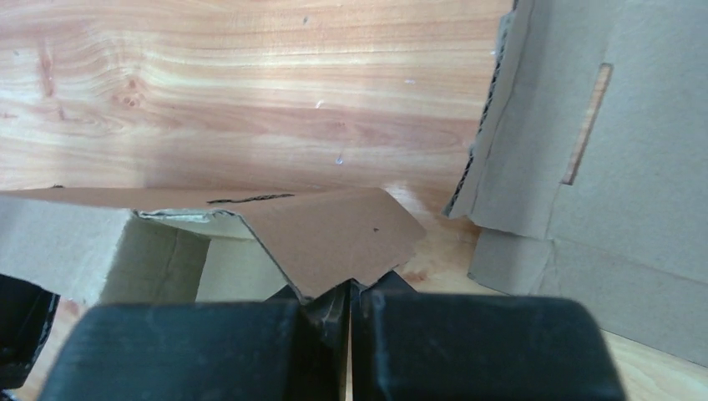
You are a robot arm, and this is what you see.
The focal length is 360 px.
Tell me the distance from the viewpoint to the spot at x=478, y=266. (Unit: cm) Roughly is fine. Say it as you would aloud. fourteen centimetres
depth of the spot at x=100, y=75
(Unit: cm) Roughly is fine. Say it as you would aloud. twenty-two centimetres
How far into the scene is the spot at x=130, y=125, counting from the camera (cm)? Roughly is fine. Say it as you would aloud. twenty-two centimetres
